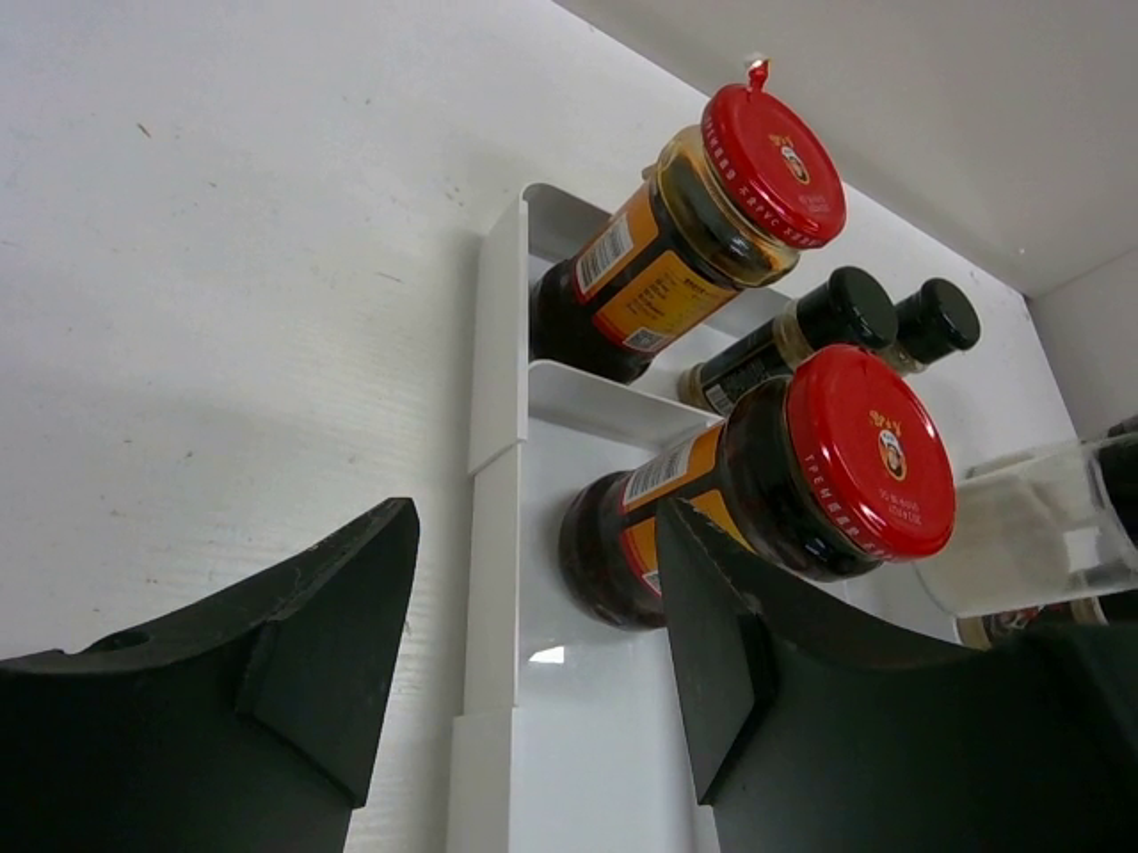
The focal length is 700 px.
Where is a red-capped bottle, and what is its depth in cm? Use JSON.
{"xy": [824, 471], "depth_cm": 18.3}
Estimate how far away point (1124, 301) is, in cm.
73.3
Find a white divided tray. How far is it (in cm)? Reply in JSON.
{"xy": [571, 756], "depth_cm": 25.6}
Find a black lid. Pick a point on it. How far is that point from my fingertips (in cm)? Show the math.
Where the fingertips would meet: at (533, 514), depth ≈ 14.9 cm
Black lid: at (850, 310), depth ≈ 29.2 cm
Forward = object depth - fingertip depth = 29.2 - 14.9 = 14.3 cm
Right of the fingertips ≈ 12.9 cm
Down from the fingertips ≈ -7.0 cm
Straight-line distance = sqrt(forward^2 + right^2 + down^2) = sqrt(14.3^2 + 12.9^2 + (-7.0)^2) = 20.5 cm
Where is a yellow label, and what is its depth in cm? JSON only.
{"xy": [665, 301], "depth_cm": 27.1}
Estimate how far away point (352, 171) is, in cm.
31.3
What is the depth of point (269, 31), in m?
0.318
